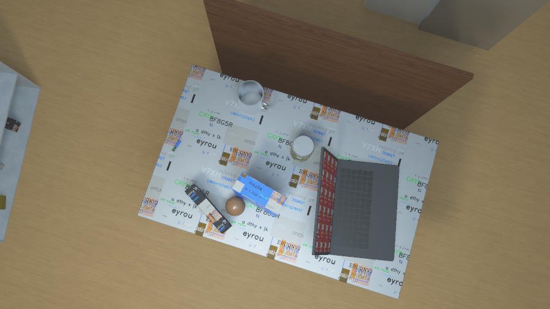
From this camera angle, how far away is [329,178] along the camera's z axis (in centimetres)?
145.1

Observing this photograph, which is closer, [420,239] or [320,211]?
[320,211]

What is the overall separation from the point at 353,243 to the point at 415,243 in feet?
3.516

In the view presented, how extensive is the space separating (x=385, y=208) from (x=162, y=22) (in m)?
1.766

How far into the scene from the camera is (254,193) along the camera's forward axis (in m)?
1.315

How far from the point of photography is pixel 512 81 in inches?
102.77

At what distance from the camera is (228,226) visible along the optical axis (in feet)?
4.684

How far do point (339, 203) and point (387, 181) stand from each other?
0.183m

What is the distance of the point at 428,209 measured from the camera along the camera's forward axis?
2.473 meters

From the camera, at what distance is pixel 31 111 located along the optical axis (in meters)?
2.500

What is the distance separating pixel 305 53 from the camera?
1.698 metres

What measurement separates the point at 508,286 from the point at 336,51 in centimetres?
169.2

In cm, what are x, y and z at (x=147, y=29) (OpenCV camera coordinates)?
(-73.4, -72.4, 260.9)

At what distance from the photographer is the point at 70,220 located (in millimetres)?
2416

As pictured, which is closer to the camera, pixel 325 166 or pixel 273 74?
pixel 325 166

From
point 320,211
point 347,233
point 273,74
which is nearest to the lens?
point 320,211

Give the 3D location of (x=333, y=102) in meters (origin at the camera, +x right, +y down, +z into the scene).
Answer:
(0.278, -0.246, 2.147)
